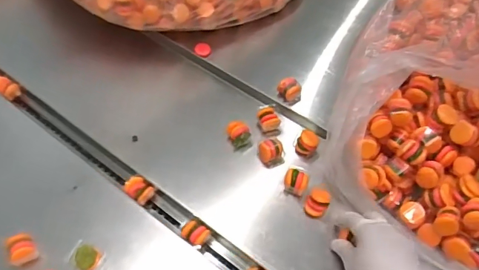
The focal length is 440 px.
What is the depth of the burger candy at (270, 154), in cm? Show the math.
Endpoints: (270, 138), (270, 167)
Real span ≈ 4.3 cm
Span in the image = 167 - 138 = 29 px
Distance = focal length × real span / span in the image = 440 × 4.3 / 29 = 65.2 cm
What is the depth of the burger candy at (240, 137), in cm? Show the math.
Endpoints: (238, 120), (238, 150)
Real span ≈ 4.6 cm
Span in the image = 150 - 120 = 30 px
Distance = focal length × real span / span in the image = 440 × 4.6 / 30 = 67.5 cm
